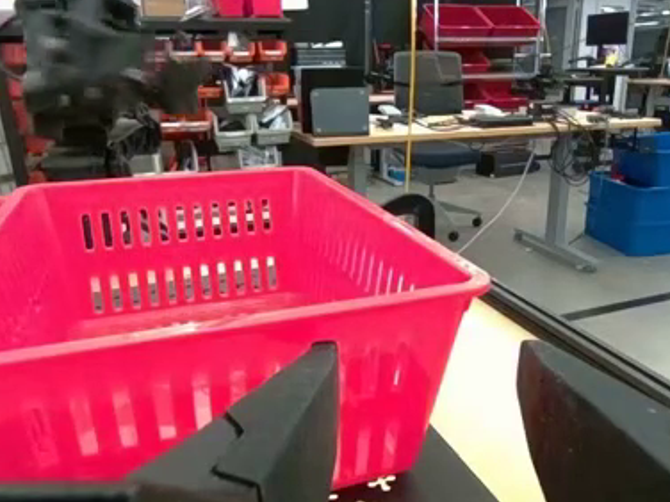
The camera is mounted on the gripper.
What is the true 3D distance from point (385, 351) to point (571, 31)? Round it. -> About 6.26 meters.
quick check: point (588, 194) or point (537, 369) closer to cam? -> Point (537, 369).
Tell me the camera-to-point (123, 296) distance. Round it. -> About 0.24 meters.
